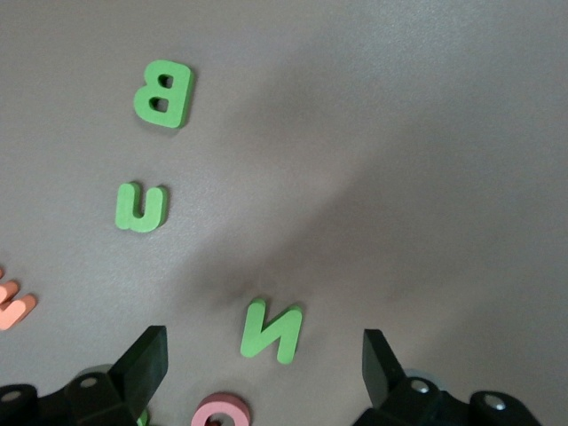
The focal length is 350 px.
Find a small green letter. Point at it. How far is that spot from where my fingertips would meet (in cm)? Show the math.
Where the fingertips would meet: pixel (265, 346), depth ≈ 16.4 cm
Small green letter: pixel (129, 216), depth ≈ 17.7 cm
Ahead = object depth − fingertip depth = 17.7 − 16.4 = 1.3 cm
Right of the fingertips ≈ -7.1 cm
Down from the fingertips ≈ -6.2 cm
Distance = √(ahead² + right² + down²) = √(1.3² + (-7.1)² + (-6.2)²) = 9.5 cm
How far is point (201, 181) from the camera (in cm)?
18.2
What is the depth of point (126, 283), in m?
0.188
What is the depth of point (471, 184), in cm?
18.6
